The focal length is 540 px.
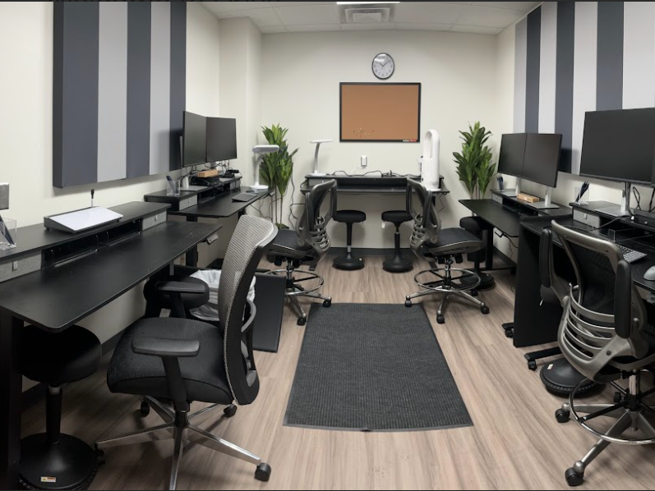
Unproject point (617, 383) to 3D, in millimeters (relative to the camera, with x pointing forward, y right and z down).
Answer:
(2626, 1476, 700)

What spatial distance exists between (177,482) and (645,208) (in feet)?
9.21

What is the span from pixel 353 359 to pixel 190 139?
2048mm

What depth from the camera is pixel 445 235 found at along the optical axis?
164 inches

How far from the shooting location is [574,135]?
3842mm

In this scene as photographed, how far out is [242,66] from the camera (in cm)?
535

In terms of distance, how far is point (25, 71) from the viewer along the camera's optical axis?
8.20ft

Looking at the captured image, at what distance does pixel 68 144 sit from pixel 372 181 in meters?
3.29

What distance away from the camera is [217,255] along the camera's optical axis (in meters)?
5.20

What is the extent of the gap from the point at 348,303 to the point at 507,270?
5.77 feet

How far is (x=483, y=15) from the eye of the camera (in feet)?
16.1

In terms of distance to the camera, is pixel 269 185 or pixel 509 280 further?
pixel 269 185

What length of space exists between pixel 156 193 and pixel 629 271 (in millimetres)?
3168

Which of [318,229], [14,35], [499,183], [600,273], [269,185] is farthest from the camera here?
[269,185]

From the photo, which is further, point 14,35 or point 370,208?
point 370,208

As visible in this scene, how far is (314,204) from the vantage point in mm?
3954

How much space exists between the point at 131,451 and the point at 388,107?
4471 mm

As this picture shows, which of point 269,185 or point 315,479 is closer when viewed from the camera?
point 315,479

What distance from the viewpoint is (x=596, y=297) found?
2005 millimetres

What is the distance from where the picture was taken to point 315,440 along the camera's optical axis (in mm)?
2255

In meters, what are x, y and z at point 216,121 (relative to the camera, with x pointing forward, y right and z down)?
(4.54, -0.89, -1.02)

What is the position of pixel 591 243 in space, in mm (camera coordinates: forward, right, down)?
(1810, 921, -7)

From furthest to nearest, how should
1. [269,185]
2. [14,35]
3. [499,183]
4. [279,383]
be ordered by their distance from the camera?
1. [269,185]
2. [499,183]
3. [279,383]
4. [14,35]
